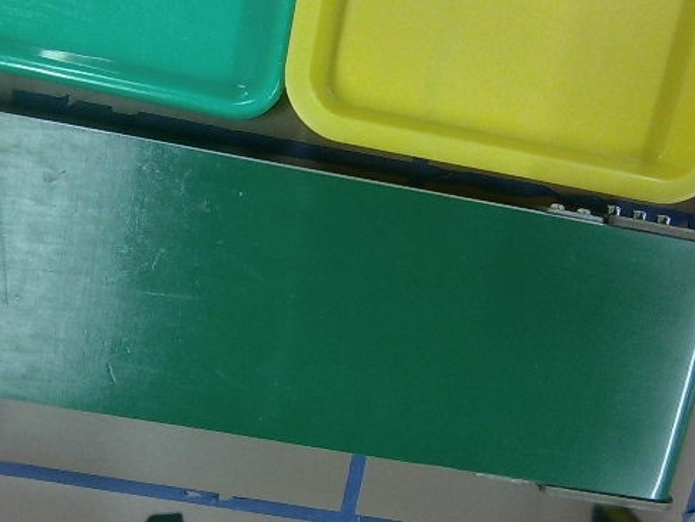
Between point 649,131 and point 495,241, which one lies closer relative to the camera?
point 495,241

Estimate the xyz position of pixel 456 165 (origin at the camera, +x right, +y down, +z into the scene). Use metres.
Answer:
(0.067, -0.059, 0.414)

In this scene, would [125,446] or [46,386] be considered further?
[125,446]

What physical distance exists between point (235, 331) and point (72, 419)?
0.500ft

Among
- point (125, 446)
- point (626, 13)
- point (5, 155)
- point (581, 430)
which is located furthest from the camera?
point (125, 446)

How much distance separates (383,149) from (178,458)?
9.52 inches

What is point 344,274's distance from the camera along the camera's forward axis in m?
0.358

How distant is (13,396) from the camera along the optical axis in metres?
0.361

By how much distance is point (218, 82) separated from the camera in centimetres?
39.9

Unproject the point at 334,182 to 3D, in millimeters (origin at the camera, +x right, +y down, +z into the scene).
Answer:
(-7, -41, 349)

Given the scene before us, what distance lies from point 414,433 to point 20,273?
23.2cm

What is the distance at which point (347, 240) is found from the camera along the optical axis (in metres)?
0.355

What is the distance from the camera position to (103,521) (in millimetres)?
442

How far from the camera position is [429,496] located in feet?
1.472

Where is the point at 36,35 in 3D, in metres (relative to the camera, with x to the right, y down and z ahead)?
(-0.183, -0.133, 0.391)

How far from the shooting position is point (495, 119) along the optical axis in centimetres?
41.2

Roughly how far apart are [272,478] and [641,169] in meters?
0.306

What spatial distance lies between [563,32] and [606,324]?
17.8 cm

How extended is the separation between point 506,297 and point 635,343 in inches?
3.09

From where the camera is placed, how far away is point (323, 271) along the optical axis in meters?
0.357

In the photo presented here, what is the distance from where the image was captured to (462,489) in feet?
1.474

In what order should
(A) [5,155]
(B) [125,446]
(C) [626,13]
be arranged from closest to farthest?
(A) [5,155], (C) [626,13], (B) [125,446]

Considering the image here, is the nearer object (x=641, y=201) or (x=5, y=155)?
(x=5, y=155)
